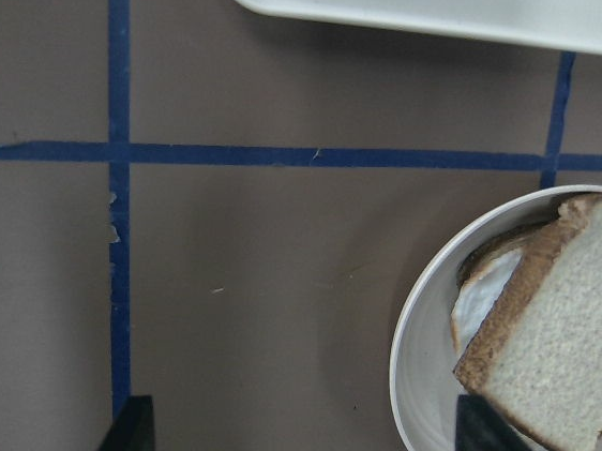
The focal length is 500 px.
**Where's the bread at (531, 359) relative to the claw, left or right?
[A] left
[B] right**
[B]

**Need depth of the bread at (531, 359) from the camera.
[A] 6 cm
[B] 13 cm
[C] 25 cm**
[C]

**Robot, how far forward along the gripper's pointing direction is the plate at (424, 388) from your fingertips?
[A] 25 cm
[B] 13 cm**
[B]

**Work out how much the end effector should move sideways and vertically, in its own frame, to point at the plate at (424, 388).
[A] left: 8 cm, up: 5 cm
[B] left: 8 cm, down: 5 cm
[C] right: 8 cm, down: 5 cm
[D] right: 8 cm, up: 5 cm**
[C]

